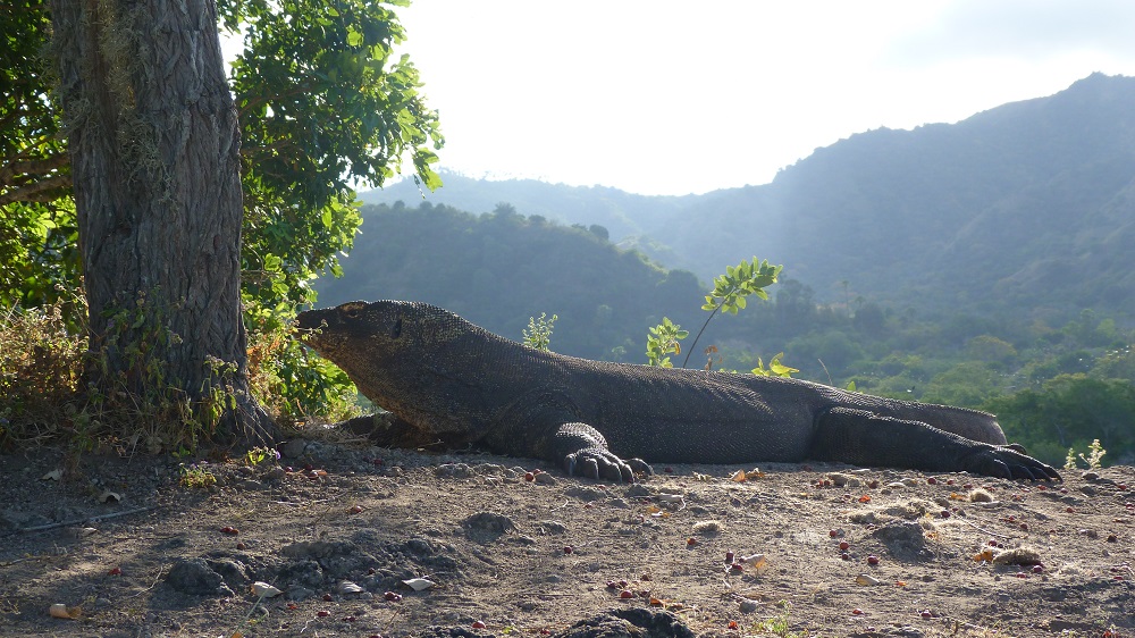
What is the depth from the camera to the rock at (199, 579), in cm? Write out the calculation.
Opposite edges: (164, 579), (224, 579)
Actual span across the view ≈ 16.1 cm
Span in the image = 224 − 164 = 60 px
Focal length ≈ 900 px
Distance from the camera = focal length × actual span ÷ span in the image = 900 × 16.1 ÷ 60 = 241.5 cm
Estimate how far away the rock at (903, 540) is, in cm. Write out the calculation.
Opposite edges: (874, 536), (926, 536)
Actual span across the view ≈ 18.2 cm
Span in the image = 926 − 874 = 52 px
Distance from the camera = focal length × actual span ÷ span in the image = 900 × 18.2 ÷ 52 = 315.0 cm
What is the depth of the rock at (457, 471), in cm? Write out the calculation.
Opposite edges: (434, 471), (474, 471)
Actual span across the view ≈ 18.9 cm
Span in the image = 474 − 434 = 40 px
Distance from the camera = focal length × actual span ÷ span in the image = 900 × 18.9 ÷ 40 = 425.2 cm
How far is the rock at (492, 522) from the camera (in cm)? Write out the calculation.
Opposite edges: (463, 521), (515, 527)
Actual span across the view ≈ 18.0 cm
Span in the image = √((515 − 463)² + (527 − 521)²) = 52 px
Distance from the camera = focal length × actual span ÷ span in the image = 900 × 18.0 ÷ 52 = 311.5 cm
